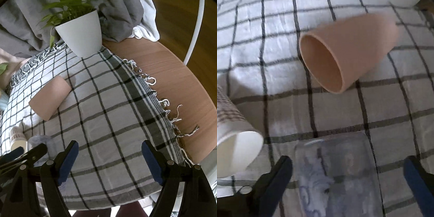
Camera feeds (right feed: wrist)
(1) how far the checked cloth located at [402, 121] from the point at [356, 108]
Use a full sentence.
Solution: The vector from the checked cloth located at [402, 121] to the point at [356, 108] has a length of 0.061 m.
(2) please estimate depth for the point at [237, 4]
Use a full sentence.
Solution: In camera coordinates, the point at [237, 4] has a depth of 0.254 m.
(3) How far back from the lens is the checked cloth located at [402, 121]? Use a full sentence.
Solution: The distance from the camera to the checked cloth located at [402, 121] is 0.183 m.
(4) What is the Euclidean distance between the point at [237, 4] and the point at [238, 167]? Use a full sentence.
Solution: Between the point at [237, 4] and the point at [238, 167], the distance is 0.318 m.
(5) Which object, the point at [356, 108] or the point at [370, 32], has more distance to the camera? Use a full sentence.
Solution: Between the point at [370, 32] and the point at [356, 108], the one that lies farther from the camera is the point at [356, 108].
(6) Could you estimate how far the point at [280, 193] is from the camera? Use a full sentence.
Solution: The point at [280, 193] lies at roughly 0.088 m from the camera.
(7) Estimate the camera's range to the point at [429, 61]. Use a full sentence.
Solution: Measured from the camera, the point at [429, 61] is 0.211 m away.
